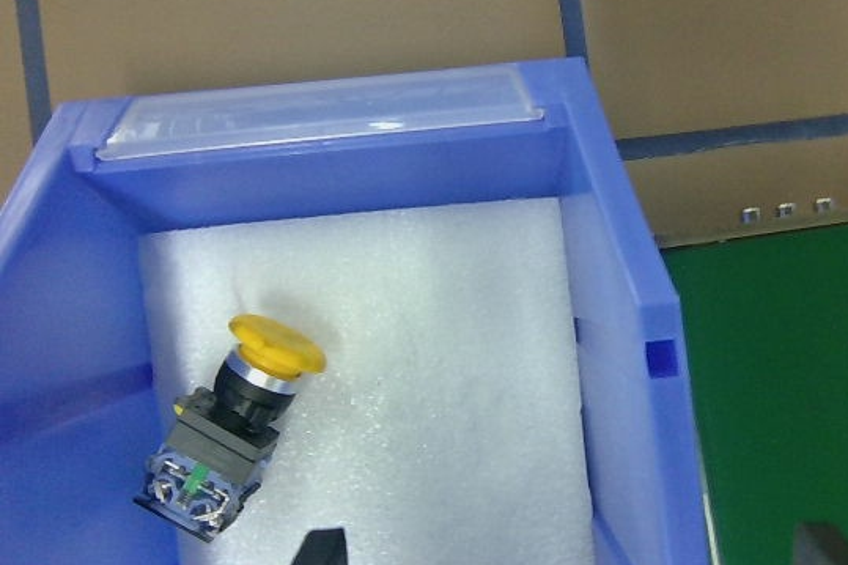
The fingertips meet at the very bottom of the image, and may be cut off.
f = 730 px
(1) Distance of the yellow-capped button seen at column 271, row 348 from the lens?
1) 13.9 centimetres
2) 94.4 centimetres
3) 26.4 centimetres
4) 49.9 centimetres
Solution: 3) 26.4 centimetres
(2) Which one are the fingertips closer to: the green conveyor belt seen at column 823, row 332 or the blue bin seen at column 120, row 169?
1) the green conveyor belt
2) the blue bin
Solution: 1) the green conveyor belt
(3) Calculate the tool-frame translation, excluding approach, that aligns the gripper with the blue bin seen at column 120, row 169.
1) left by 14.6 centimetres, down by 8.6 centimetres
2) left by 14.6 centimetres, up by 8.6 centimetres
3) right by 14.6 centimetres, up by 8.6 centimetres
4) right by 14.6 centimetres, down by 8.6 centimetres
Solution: 2) left by 14.6 centimetres, up by 8.6 centimetres
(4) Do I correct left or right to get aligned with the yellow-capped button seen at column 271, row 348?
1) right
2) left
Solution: 2) left
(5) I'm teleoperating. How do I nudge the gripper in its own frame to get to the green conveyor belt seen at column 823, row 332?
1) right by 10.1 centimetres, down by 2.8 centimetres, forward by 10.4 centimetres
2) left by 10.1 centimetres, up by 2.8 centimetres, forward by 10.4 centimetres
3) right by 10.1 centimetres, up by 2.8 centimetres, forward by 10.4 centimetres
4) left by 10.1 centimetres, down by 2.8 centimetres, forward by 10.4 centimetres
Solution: 3) right by 10.1 centimetres, up by 2.8 centimetres, forward by 10.4 centimetres
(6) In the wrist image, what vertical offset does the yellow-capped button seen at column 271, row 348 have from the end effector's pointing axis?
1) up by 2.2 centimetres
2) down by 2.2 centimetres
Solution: 1) up by 2.2 centimetres
